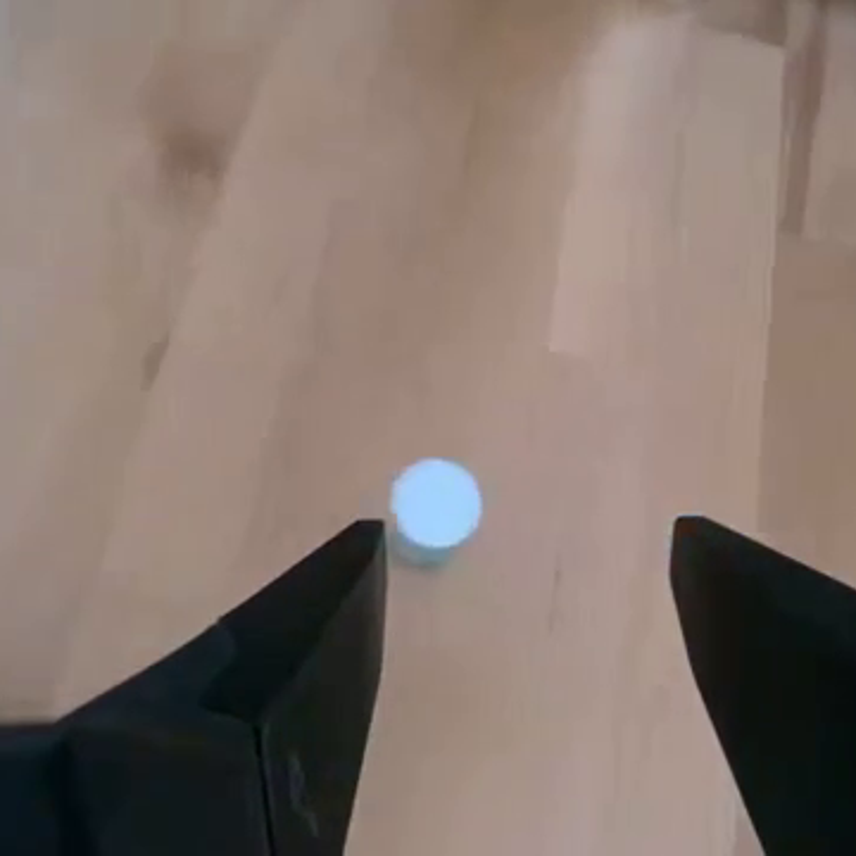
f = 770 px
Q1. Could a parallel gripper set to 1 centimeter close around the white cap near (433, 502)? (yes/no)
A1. No

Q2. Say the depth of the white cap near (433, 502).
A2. 22.7 centimeters

